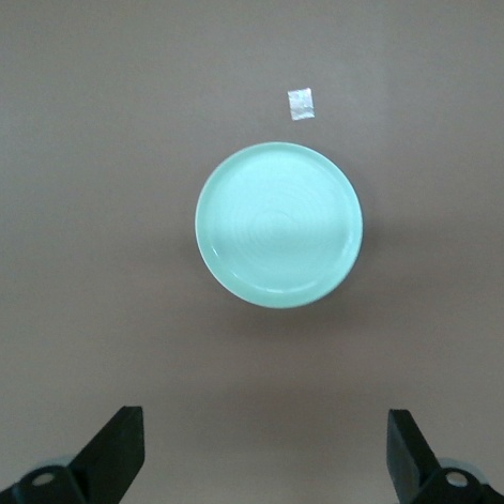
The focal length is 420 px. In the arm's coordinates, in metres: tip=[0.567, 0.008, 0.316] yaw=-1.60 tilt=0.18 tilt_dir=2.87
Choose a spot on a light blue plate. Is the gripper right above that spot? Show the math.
Light blue plate: at (279, 225)
Going straight down, the gripper lands at: (296, 241)
Gap right in the image: about -0.019 m
Gap up in the image: about 0.019 m
Image right, in the arm's axes = (cos(yaw), sin(yaw)) = (cos(-1.60), sin(-1.60)) = (-0.029, -1.000)
Image up, in the arm's axes = (-sin(yaw), cos(yaw)) = (1.000, -0.029)
Move = gap right * image right + gap up * image up = -0.019 * (-0.029, -1.000) + 0.019 * (1.000, -0.029) = (0.020, 0.018) m
Goal = tip + move = (0.567, 0.008) + (0.020, 0.018) = (0.587, 0.026) m
Distance to move = sqrt(0.020^2 + 0.018^2) = 0.027 m
Lined up (within 0.02 m)? 0.027 >= 0.02, so no
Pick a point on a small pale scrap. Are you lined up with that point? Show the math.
Small pale scrap: at (301, 101)
Going straight down, the gripper lands at: (296, 241)
Gap right in the image: about 0.009 m
Gap up in the image: about 0.152 m
Image right, in the arm's axes = (cos(yaw), sin(yaw)) = (cos(-1.60), sin(-1.60)) = (-0.029, -1.000)
Image up, in the arm's axes = (-sin(yaw), cos(yaw)) = (1.000, -0.029)
Move = gap right * image right + gap up * image up = 0.009 * (-0.029, -1.000) + 0.152 * (1.000, -0.029) = (0.152, -0.013) m
Goal = tip + move = (0.567, 0.008) + (0.152, -0.013) = (0.719, -0.005) m
Distance to move = sqrt(0.152^2 + (-0.013)^2) = 0.153 m
Lined up (within 0.02 m)? 0.153 >= 0.02, so no
